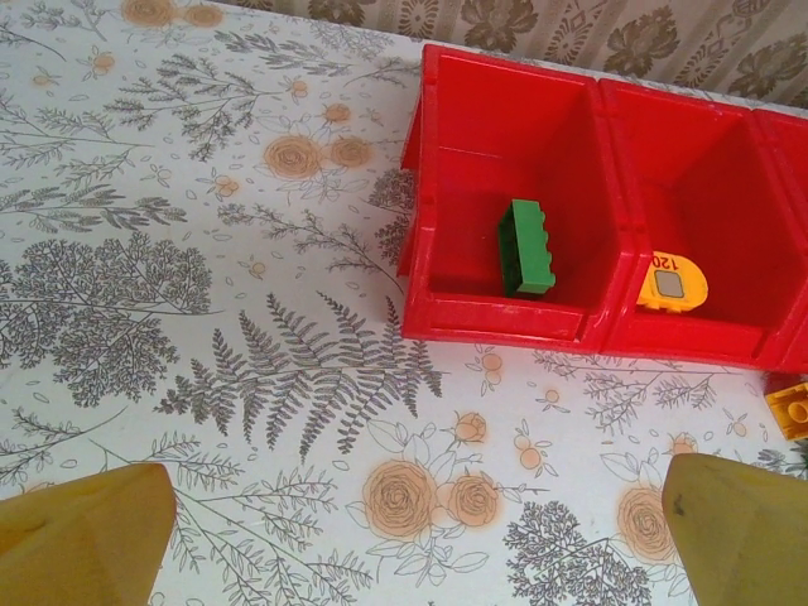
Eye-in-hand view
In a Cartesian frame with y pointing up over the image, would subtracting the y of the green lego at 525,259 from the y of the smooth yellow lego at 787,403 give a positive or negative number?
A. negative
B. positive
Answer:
A. negative
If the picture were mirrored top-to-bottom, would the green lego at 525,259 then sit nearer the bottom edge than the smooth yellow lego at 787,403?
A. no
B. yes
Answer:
B. yes
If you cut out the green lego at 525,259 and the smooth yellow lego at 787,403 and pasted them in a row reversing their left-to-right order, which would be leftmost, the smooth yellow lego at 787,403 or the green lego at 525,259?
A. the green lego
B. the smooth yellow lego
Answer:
B. the smooth yellow lego
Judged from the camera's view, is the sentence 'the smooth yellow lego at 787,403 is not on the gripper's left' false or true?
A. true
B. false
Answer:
A. true
